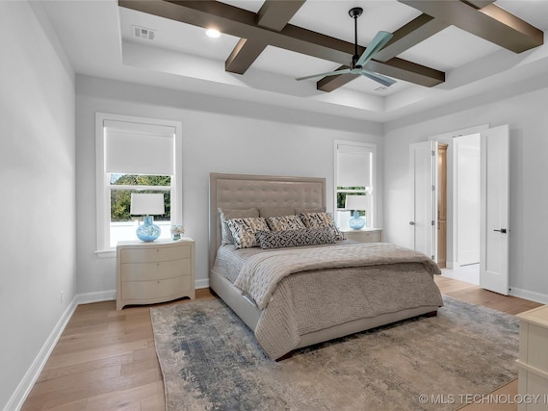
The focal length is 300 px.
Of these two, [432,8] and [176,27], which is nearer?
[432,8]

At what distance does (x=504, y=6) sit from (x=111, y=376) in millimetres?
4495

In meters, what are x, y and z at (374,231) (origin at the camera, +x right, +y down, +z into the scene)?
(1.74, 0.45, 5.19)

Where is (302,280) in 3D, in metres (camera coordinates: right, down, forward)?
(0.24, 0.61, 2.46)

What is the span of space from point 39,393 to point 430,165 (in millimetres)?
5222

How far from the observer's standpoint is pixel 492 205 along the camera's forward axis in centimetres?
391

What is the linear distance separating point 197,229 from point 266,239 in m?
1.19

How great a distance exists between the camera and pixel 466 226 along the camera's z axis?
569 centimetres

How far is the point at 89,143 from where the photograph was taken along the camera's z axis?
12.2 ft

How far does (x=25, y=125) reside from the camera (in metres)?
2.11

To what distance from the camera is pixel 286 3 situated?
8.11 ft

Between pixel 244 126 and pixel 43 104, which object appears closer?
pixel 43 104

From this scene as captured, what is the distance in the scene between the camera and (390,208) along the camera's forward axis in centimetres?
564

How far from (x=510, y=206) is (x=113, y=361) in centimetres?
468

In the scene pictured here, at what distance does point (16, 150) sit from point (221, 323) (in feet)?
7.02

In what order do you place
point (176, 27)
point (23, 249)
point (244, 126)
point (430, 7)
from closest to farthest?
point (23, 249) < point (430, 7) < point (176, 27) < point (244, 126)

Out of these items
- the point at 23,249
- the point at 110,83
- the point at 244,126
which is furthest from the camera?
the point at 244,126

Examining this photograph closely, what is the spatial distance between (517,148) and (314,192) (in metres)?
2.75

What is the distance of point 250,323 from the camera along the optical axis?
106 inches

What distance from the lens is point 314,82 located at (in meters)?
4.47

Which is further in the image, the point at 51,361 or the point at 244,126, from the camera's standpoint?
the point at 244,126

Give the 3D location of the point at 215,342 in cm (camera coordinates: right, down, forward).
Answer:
(-50, 118, 265)

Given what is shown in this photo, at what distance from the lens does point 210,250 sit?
4.15 metres
